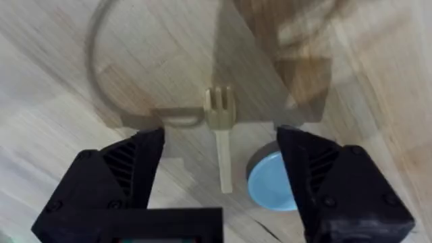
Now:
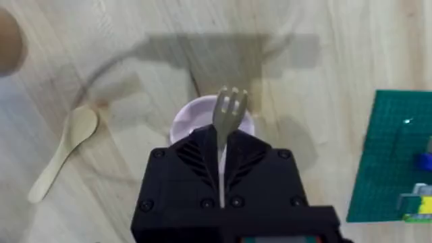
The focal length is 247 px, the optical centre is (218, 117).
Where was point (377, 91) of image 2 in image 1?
out of view
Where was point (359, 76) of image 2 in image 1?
out of view
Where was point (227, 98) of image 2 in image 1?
moved
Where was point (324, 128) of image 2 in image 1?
out of view
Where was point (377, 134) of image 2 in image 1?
out of view
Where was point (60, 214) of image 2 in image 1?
out of view
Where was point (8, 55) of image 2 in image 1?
out of view
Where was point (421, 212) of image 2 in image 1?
out of view
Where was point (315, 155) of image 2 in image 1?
out of view
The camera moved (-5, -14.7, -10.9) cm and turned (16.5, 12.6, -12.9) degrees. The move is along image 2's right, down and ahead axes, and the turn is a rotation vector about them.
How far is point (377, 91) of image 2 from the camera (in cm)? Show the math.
Same point in image 1: out of view, so can't triangulate
Depth by eye ≈ 25.2 cm
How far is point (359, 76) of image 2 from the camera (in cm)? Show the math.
Same point in image 1: out of view, so can't triangulate
Depth by eye ≈ 24.6 cm
